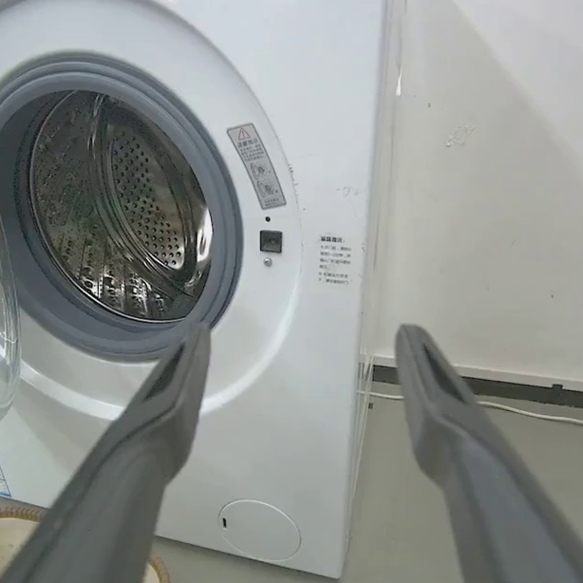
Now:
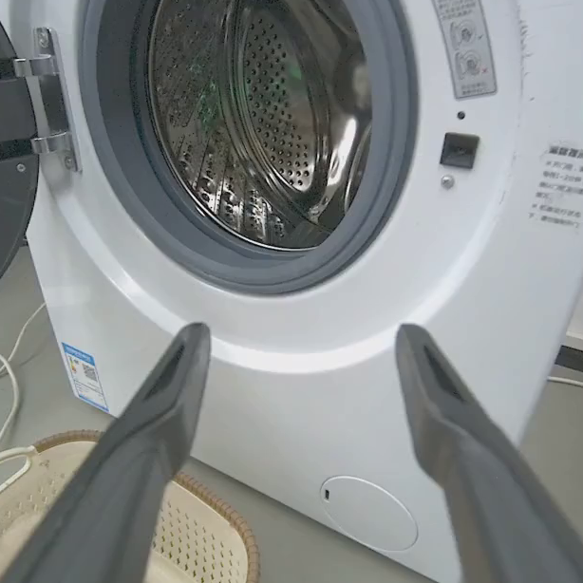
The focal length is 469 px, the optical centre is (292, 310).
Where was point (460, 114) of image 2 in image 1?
[266, 218]
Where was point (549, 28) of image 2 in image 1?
[305, 168]
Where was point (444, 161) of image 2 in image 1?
[263, 249]
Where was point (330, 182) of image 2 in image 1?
[200, 259]
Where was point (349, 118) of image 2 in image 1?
[205, 208]
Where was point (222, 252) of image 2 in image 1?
[110, 330]
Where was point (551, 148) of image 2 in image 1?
[321, 237]
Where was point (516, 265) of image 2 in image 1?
[319, 313]
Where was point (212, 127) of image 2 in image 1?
[88, 223]
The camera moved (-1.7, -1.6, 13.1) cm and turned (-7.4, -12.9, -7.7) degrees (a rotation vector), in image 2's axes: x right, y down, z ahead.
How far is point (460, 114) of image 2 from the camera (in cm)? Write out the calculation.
Same point in image 1: (266, 218)
Lens distortion: small
Corrected for the turn = (266, 218) rotated by (7.4, 12.9, 7.7) degrees = (391, 155)
Parallax in x = 391 - 460 = -69 px
Pixels from centre = 391 - 292 = 99 px
Depth = (focal length × move right - pixels from centre × move ahead) / parallax = (469 × (-1.7) - 99 × 13.1) / (-69) = (-797.3 - 1296.9) / (-69) = -2094.2 / (-69) = 30.4 cm
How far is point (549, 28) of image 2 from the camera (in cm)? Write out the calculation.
Same point in image 1: (305, 168)
Lens distortion: too large to triangulate
Depth by eye ≈ 24.6 cm
